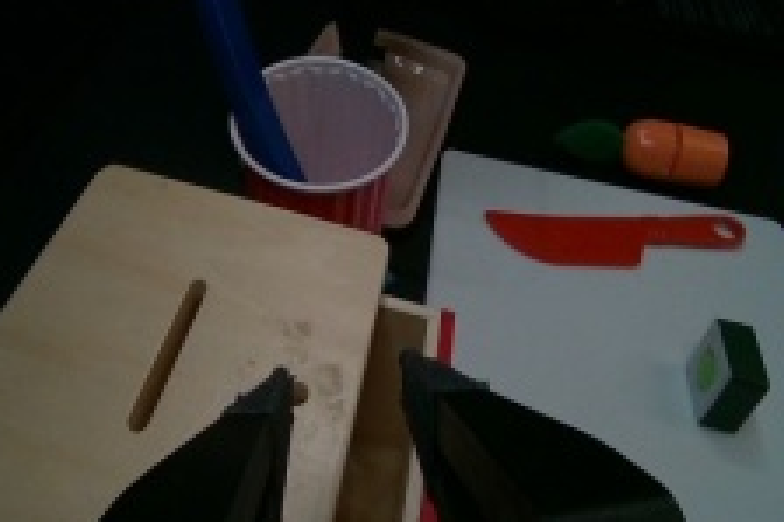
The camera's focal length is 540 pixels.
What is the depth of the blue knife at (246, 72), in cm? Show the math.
Actual size ≈ 1.9 cm
Opposite edges: (227, 80), (259, 68)
Size in pixels = √((259 − 227)² + (80 − 68)²) = 34 px
Depth = focal length × actual size ÷ size in pixels = 540 × 1.9 ÷ 34 = 30.2 cm
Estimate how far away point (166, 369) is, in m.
0.21
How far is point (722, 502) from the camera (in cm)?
29.2
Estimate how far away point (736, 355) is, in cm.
29.4
